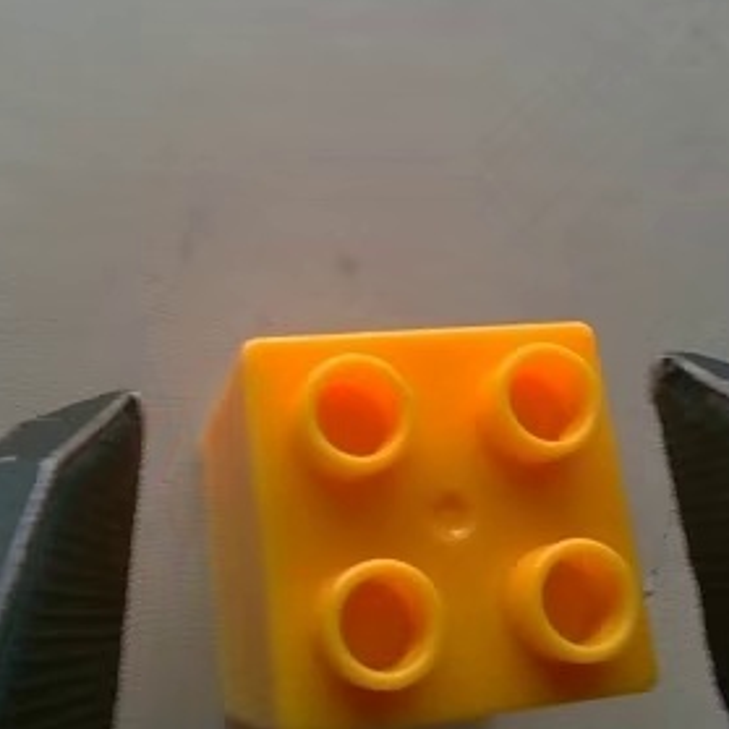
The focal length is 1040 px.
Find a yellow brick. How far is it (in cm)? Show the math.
Position in the image: (435, 526)
Edges: (402, 332), (445, 722)
Span in the image = √((445 − 402)² + (722 − 332)²) = 392 px
Physical span ≈ 3.4 cm
Distance from the camera = focal length × physical span / span in the image = 1040 × 3.4 / 392 = 9.0 cm
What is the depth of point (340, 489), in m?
0.091
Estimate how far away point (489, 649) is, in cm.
8.9
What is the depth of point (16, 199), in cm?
12.4
